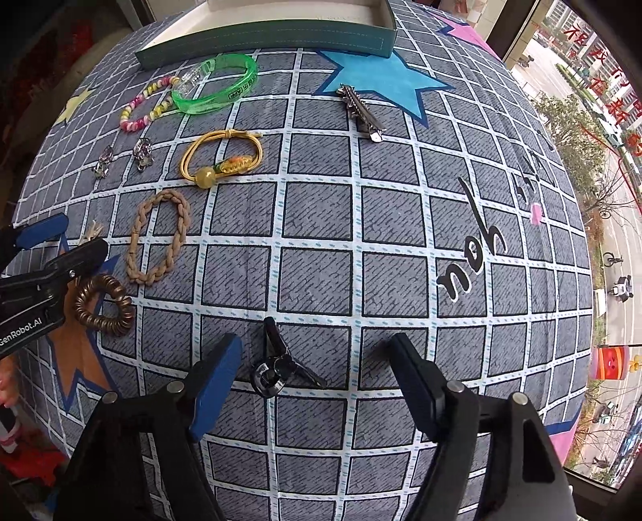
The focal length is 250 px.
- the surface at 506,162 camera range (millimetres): 141
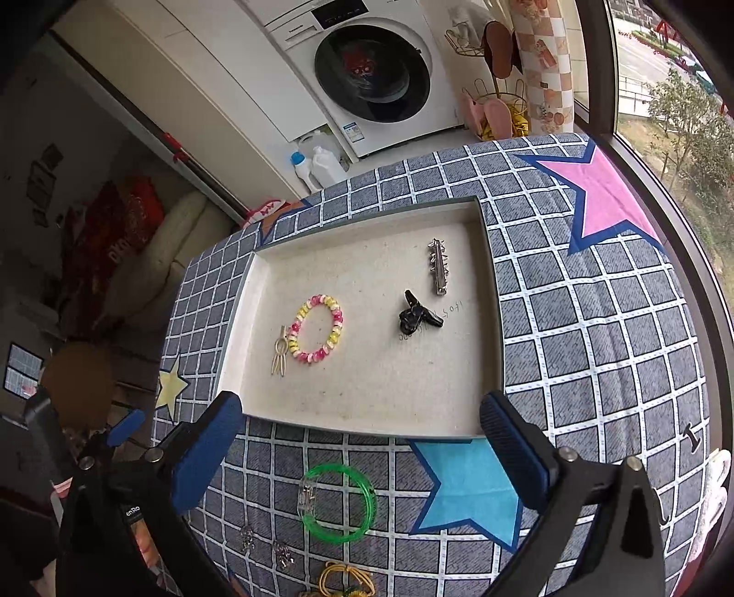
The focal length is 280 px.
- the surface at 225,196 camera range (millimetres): 1102
